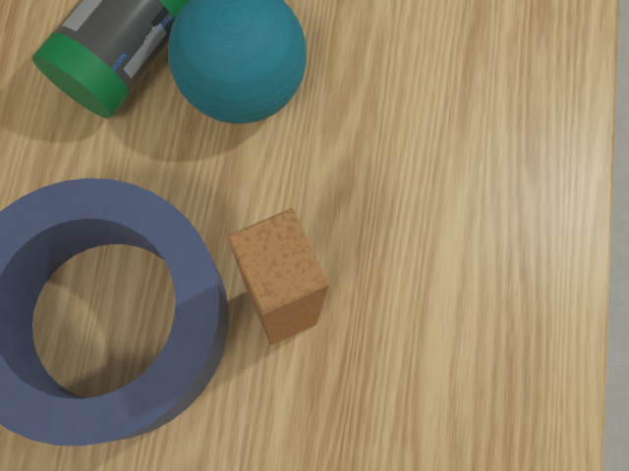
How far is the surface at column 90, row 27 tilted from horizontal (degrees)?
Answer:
2°.
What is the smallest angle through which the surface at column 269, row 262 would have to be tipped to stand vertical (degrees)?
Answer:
90°.
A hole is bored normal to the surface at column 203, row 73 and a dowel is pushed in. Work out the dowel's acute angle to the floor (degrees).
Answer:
40°.
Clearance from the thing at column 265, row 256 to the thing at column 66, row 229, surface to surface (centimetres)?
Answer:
1.0 centimeters.
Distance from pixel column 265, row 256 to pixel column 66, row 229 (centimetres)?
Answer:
12.1 centimeters.
